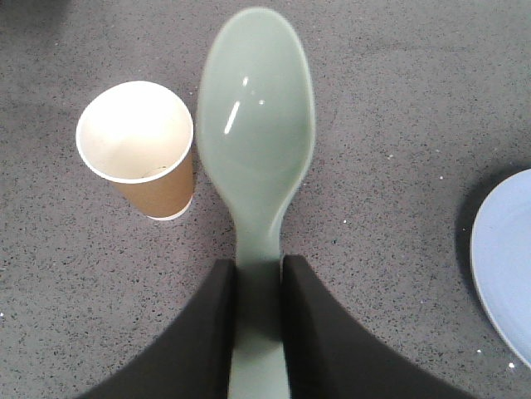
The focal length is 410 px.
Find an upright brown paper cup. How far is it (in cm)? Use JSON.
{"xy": [142, 150], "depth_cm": 38.5}
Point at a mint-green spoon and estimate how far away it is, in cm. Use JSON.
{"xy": [255, 137], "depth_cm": 12.9}
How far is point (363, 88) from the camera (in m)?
0.500
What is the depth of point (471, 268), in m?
0.384
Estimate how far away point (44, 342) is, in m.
0.369
